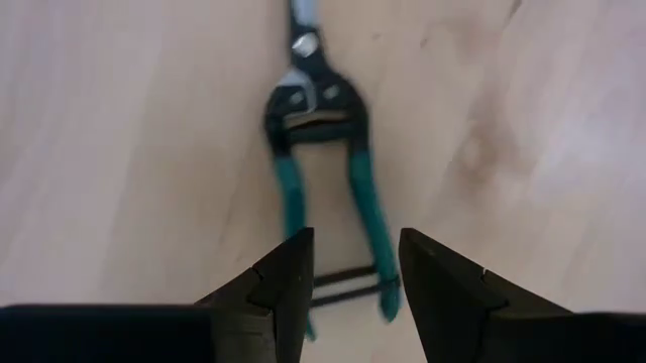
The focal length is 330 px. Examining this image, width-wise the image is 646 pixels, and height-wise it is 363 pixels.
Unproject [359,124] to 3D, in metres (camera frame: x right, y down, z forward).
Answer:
(0.016, -0.028, 0.155)

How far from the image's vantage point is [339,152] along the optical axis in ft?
0.52

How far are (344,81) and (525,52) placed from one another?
0.321 feet

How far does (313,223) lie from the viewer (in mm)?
165

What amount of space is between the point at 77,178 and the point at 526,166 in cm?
22.5

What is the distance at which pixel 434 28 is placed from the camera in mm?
158

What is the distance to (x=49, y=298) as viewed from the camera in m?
0.15

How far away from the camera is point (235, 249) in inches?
6.36

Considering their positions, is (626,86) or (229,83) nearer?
(229,83)

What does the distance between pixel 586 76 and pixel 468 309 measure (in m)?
0.18

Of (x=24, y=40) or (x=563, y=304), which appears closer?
(x=24, y=40)

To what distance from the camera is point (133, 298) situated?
158mm

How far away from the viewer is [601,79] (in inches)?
6.99

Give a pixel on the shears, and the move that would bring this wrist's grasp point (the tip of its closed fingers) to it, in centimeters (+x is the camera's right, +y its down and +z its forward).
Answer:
(360,179), offset (0.7, -2.1, 4.9)

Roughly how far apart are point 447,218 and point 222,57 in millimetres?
139

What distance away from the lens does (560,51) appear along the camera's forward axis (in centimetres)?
17.1

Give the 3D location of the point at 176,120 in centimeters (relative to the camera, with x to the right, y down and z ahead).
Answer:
(-6.8, -2.9, 14.7)

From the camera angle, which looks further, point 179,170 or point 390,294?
point 390,294
